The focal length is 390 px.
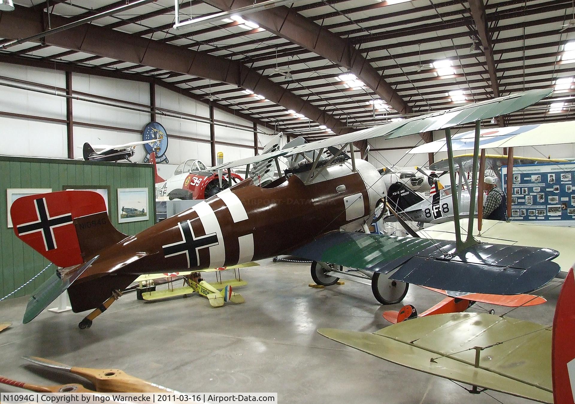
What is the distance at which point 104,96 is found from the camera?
16.2 metres

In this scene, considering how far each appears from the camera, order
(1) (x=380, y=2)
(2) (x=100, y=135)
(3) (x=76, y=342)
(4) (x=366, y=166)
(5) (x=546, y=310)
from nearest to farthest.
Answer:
1. (3) (x=76, y=342)
2. (5) (x=546, y=310)
3. (4) (x=366, y=166)
4. (1) (x=380, y=2)
5. (2) (x=100, y=135)

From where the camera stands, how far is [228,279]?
7578mm

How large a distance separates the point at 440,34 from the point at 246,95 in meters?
10.1

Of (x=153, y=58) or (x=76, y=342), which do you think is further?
(x=153, y=58)

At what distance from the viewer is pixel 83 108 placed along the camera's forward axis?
1560 cm

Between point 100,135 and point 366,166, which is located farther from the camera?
point 100,135

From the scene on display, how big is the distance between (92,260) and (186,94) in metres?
16.9

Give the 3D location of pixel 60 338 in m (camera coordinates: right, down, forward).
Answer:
(-2.64, 1.59, 4.53)

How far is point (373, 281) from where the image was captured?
18.0 ft

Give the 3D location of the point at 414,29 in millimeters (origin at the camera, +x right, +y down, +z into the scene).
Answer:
(3921, -5320, 11984)

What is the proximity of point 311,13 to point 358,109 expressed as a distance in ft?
32.7

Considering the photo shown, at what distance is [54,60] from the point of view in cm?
1434

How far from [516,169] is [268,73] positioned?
11121mm

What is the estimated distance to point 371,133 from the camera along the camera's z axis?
14.9 ft

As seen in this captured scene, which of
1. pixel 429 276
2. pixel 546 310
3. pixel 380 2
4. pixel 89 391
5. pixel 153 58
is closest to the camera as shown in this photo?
pixel 89 391

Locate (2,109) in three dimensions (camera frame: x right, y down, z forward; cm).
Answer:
(-968, -316, 1321)

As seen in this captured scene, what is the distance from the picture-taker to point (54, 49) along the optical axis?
13.3m

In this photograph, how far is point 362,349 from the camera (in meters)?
2.26

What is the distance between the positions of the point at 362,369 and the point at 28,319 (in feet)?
10.6

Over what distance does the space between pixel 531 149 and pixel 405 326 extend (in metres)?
26.2

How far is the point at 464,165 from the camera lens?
30.1 ft

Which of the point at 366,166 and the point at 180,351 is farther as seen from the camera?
the point at 366,166
